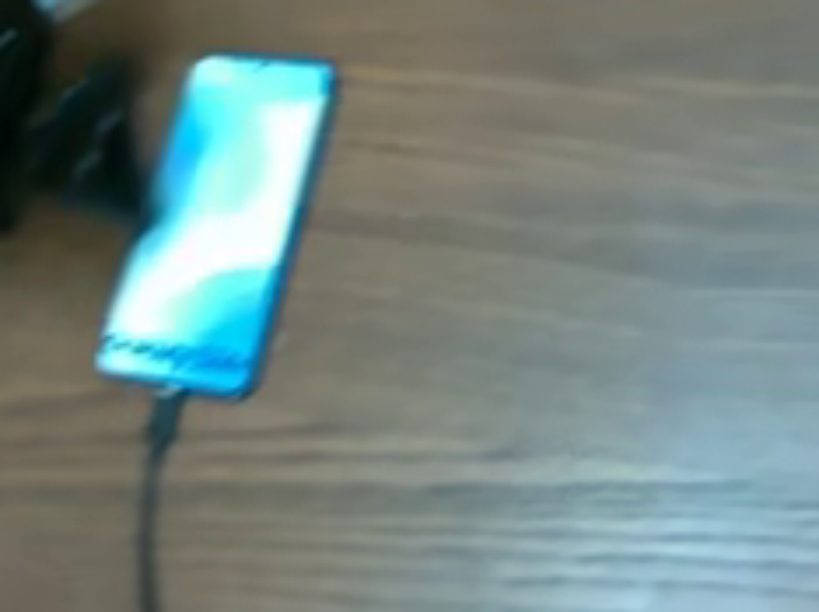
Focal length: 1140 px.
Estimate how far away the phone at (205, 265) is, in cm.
52.5
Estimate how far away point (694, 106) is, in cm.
48.0
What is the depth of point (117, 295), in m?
0.51
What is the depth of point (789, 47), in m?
0.48
